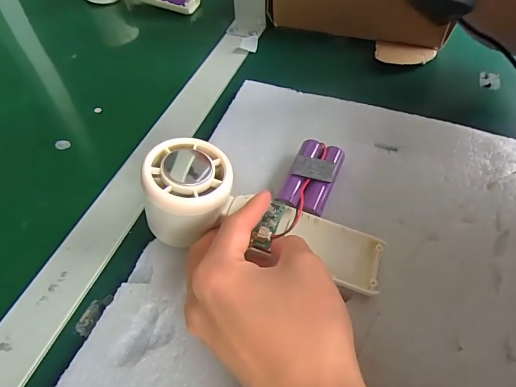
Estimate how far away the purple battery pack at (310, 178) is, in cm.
28.5
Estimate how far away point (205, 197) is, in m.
0.227
